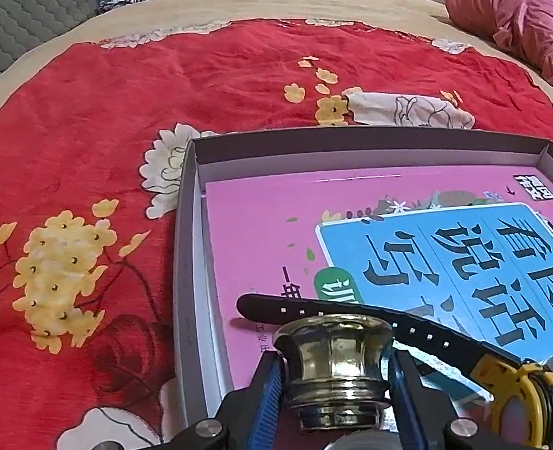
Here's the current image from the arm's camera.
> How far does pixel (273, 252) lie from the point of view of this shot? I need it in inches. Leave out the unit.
7.0
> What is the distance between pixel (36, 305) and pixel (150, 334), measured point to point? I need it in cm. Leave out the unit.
7.4
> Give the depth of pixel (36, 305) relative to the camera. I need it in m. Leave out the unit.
0.151
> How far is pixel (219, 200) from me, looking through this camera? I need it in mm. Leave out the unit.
206
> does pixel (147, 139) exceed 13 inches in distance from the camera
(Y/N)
N
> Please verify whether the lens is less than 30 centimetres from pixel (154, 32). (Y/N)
N
